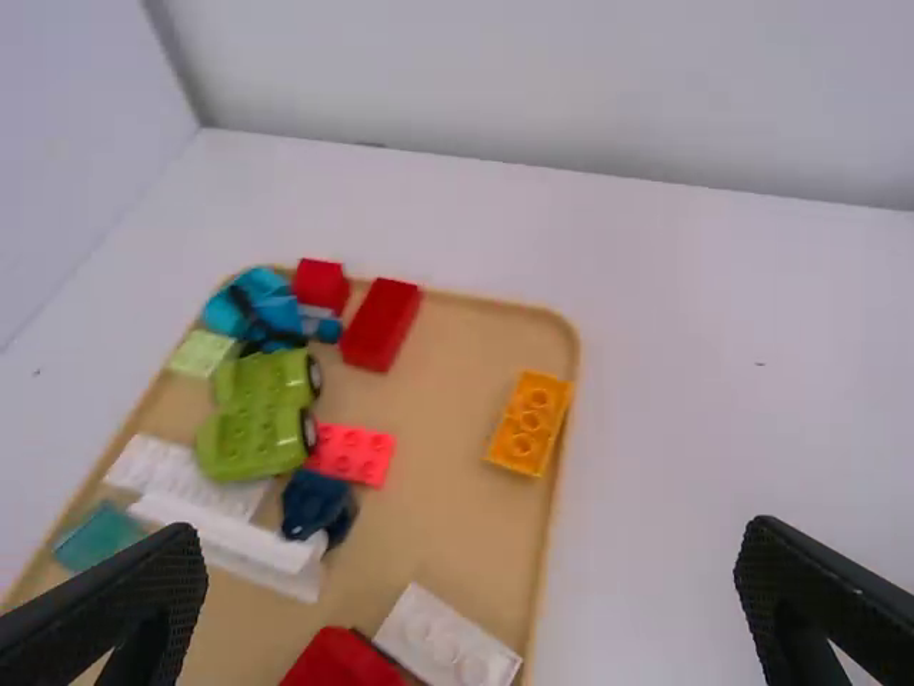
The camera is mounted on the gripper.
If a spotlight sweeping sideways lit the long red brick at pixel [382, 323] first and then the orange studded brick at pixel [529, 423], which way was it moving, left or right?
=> right
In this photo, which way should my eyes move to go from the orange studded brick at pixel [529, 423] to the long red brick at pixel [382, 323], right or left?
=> left
